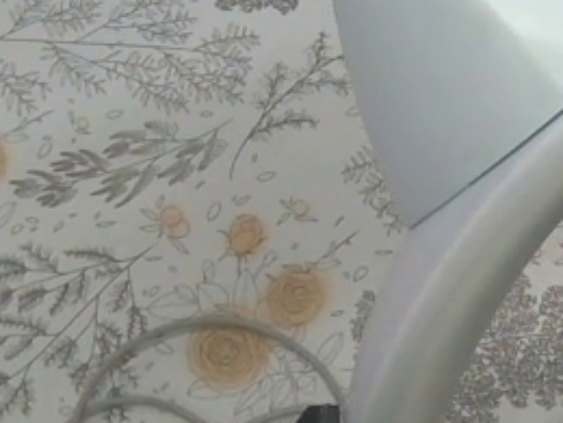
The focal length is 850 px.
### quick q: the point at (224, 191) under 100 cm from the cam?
Yes

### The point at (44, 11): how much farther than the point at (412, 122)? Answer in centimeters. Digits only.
35.7

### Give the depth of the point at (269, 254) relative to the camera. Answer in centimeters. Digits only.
41.9

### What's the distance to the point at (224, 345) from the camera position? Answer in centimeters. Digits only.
41.2

